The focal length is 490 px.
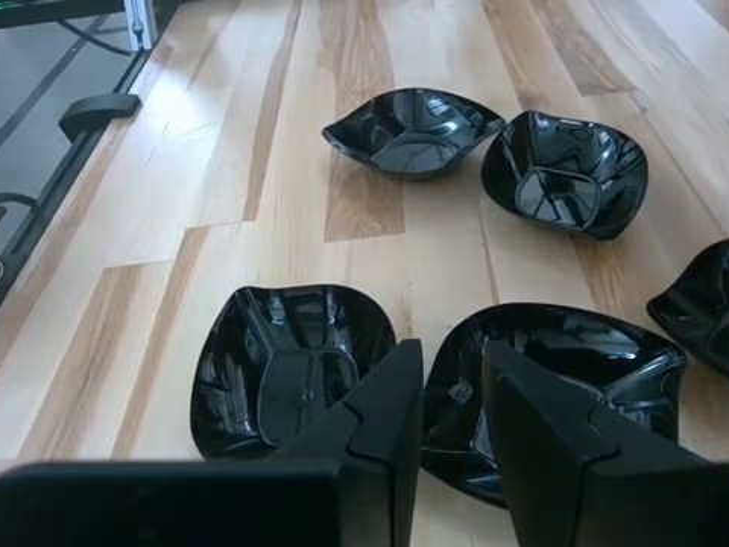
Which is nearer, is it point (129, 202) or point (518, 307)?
point (518, 307)

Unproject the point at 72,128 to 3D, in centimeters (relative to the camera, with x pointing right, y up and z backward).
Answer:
(-22.6, 11.3, -40.3)

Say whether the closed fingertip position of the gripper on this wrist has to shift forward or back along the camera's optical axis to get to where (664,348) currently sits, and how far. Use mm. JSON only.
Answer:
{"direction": "forward", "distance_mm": 62}

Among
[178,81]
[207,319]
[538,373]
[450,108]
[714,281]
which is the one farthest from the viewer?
[178,81]

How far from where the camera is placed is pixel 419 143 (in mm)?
313

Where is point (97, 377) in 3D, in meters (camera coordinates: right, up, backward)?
(-0.124, -0.049, -0.242)

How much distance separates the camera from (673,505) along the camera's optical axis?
4.1 cm

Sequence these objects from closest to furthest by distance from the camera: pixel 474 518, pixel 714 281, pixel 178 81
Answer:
pixel 474 518, pixel 714 281, pixel 178 81

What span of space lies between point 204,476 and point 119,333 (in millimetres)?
249

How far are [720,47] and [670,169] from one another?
0.17 m

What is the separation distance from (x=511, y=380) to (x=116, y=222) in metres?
0.30

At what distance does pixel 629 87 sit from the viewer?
0.34 metres

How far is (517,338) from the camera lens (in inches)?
7.37

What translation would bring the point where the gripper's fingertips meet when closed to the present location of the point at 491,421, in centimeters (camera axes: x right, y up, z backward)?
(0.5, -1.1, 1.3)

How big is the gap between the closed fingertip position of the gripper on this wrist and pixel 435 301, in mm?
135

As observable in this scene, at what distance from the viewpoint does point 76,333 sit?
0.861ft

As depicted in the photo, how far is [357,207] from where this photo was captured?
0.967 feet

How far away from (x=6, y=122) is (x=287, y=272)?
32.5 centimetres

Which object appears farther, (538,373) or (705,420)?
(705,420)

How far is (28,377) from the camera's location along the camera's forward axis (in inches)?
9.78

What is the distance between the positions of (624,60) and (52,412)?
429 mm

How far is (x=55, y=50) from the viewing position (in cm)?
52.0

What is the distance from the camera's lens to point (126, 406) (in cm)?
22.9

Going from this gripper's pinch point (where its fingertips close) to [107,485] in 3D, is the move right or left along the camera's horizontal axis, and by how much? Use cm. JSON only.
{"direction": "left", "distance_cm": 3.9}

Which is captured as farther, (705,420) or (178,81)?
(178,81)

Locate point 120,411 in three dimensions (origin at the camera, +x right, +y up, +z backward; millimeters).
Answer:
(-108, -61, -229)
